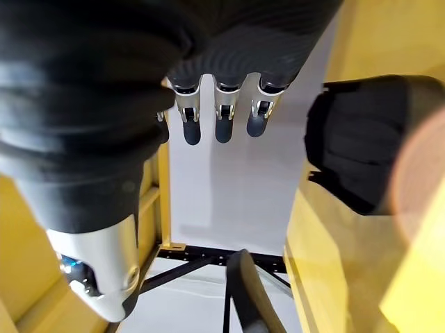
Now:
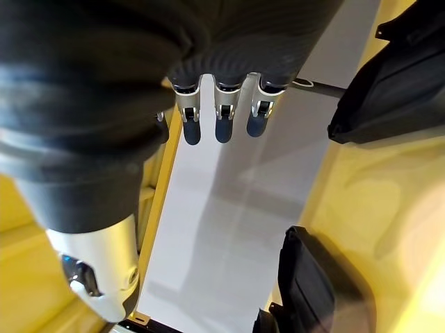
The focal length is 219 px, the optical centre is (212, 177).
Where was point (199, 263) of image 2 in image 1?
[217, 194]
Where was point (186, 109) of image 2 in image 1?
on the gripper
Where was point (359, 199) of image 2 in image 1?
[399, 9]
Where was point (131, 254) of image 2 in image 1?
on the gripper
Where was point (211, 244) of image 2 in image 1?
[224, 173]
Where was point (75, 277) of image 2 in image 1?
on the gripper
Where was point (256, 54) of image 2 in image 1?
on the gripper
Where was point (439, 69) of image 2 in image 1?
out of view
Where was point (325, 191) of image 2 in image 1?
[347, 42]
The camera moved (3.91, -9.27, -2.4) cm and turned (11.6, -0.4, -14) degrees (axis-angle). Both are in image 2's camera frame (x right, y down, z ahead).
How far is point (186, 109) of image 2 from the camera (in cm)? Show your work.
Same point in image 1: it moves with the camera, so can't triangulate
Depth ≈ 15.9 cm
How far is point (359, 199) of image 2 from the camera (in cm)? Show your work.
Same point in image 1: (399, 9)
Lens distortion: small
Without the rotation = (399, 9) rotated by (-11.6, 0.4, 14) degrees = (409, 113)
Disparity in y = 113 - 199 = -86 px
Pixels from centre = 113 - 177 = -64 px
Depth = (focal length * move down - pixels from centre * move ahead) / disparity = (219 * (-9.27) - (-64) * (-2.4)) / (-86) = (-2030.13 - 153.6) / (-86) = -2183.73 / (-86) = 25.4 cm
